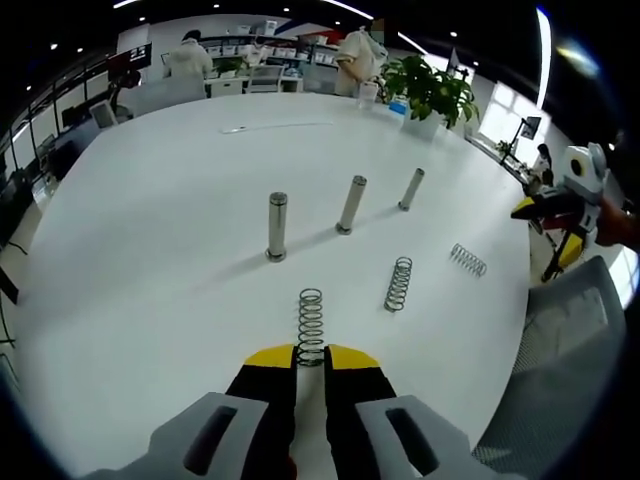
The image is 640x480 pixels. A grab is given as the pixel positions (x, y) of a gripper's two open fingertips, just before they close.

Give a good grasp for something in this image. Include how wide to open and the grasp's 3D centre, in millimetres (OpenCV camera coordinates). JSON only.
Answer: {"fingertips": [[373, 264], [424, 286]], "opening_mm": 55, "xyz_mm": [77, 24, 178]}

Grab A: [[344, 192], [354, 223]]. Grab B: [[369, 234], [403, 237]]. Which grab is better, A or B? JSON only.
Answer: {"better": "A", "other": "misses"}

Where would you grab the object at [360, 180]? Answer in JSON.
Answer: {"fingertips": [[327, 201], [373, 212]]}

